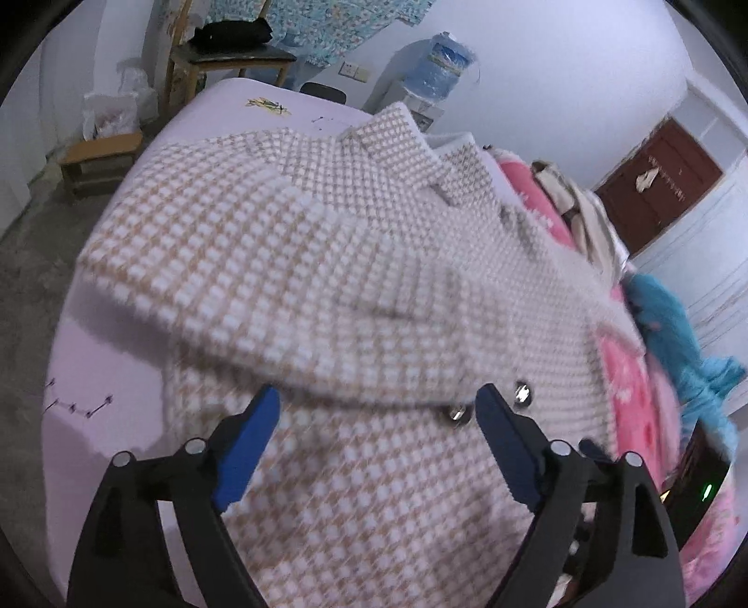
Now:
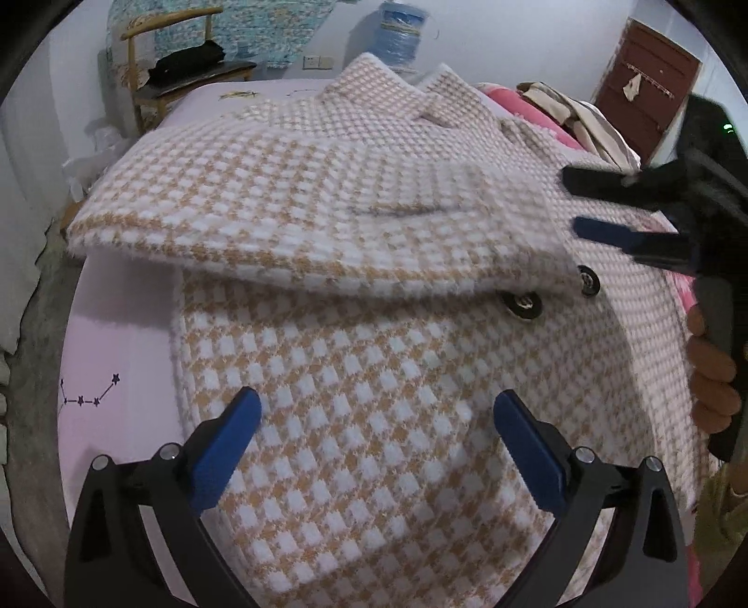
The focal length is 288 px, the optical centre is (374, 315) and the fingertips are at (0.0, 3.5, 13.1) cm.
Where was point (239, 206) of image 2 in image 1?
[240, 281]
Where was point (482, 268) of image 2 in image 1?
[426, 389]
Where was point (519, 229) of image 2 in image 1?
[471, 351]
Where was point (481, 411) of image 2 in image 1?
[395, 496]
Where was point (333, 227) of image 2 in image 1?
[315, 317]
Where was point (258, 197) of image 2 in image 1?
[258, 273]
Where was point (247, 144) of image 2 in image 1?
[259, 207]
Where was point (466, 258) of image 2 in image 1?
[416, 377]
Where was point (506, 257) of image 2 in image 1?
[450, 380]
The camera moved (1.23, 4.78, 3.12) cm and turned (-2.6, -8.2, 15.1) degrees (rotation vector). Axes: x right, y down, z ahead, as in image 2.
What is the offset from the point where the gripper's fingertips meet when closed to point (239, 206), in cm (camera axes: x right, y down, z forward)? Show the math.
Same point in image 1: (240, 281)
Lens distortion: too large to triangulate
Depth ≈ 12.8 cm
Right of the camera ≈ -6.9 cm
Down from the camera ≈ -5.6 cm
From the fingertips = (right, down, depth) − fingertips = (-6.9, -5.6, 12.8) − (0.0, 3.5, 13.1) = (-6.9, -9.1, -0.3) cm
Between the fingers? no
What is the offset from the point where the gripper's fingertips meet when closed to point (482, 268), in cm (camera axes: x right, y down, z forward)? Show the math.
Same point in image 1: (426, 389)
Lens distortion: small
With the camera's turn undone = (426, 389) rotated by (2.6, 8.2, -15.1) degrees = (485, 356)
Disparity in y = 356 − 268 = 88 px
Pixels from centre = 356 − 315 = 41 px
Depth = (focal length × move down − pixels from centre × move ahead) ÷ disparity = (288 × 4.78 − 41 × 3.12) ÷ 88 = (1376.64 − 127.92) ÷ 88 = 1248.72 ÷ 88 = 14.2 cm
Right of the camera ≈ 5.7 cm
Down from the camera ≈ -2.5 cm
From the fingertips = (right, down, depth) − fingertips = (5.7, -2.5, 14.2) − (0.0, 3.5, 13.1) = (5.7, -6.0, 1.1) cm
Between the fingers? no
